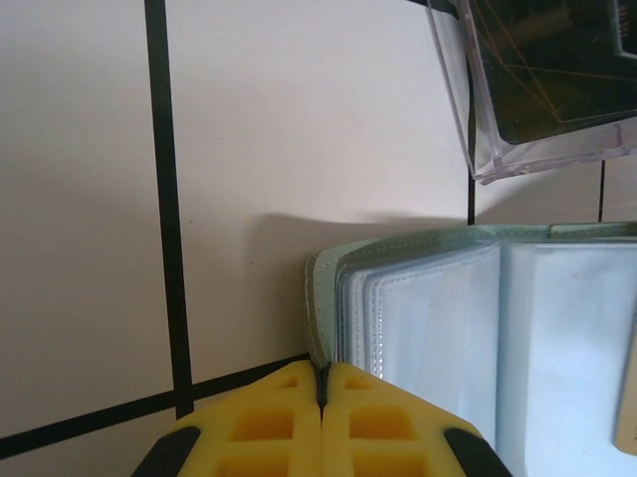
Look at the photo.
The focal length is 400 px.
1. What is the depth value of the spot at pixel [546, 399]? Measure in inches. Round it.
5in.
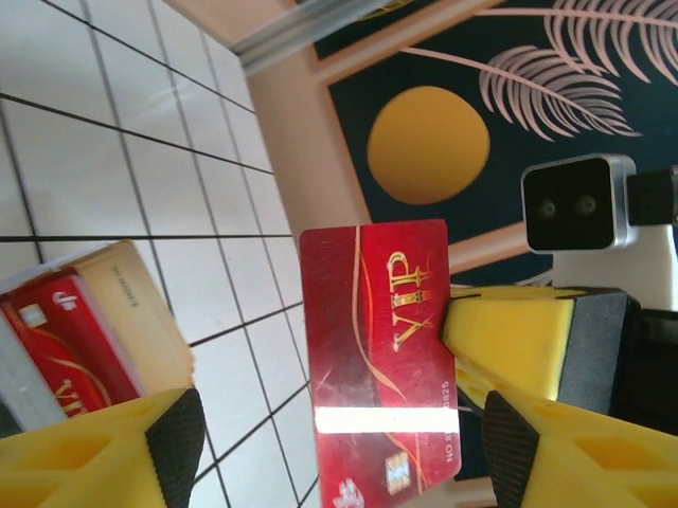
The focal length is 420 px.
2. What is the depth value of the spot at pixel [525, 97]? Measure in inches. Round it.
23in.
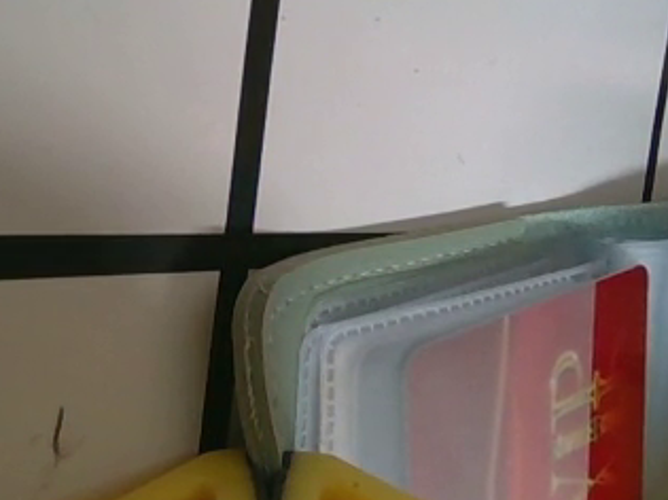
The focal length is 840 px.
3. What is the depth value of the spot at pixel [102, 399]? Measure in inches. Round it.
3in.
